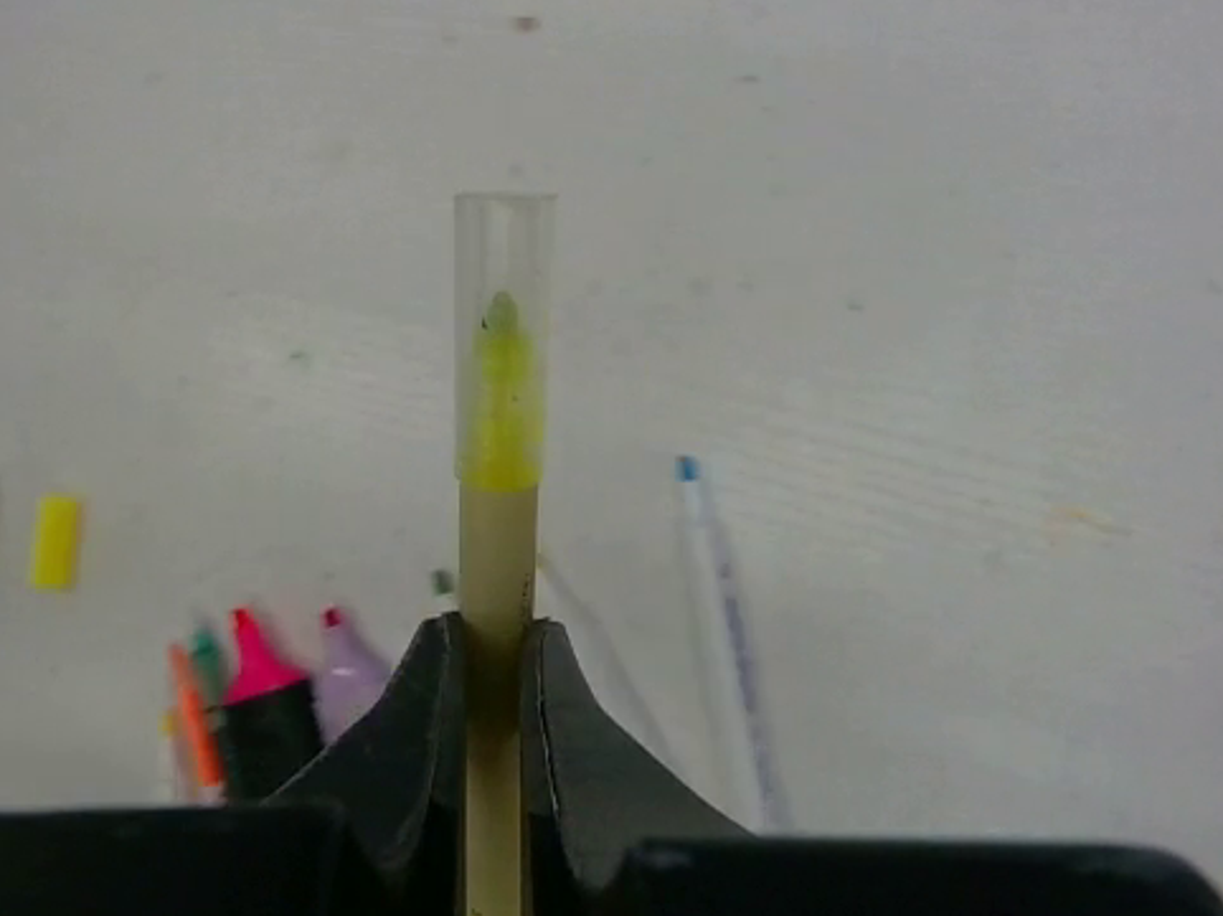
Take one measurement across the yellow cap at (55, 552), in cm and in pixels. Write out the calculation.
True size ≈ 3.1 cm
Endpoints: (50, 589), (64, 496)
Apparent size = √((64 − 50)² + (589 − 496)²) = 94 px
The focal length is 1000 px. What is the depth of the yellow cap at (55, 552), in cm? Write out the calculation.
Depth = focal length × true size ÷ apparent size = 1000 × 3.1 ÷ 94 = 33.0 cm
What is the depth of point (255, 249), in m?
0.32
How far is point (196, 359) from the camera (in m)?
0.32
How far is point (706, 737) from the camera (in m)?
0.28
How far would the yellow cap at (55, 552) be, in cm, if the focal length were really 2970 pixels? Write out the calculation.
Depth = focal length × true size ÷ apparent size = 2970 × 3.1 ÷ 94 = 97.9 cm
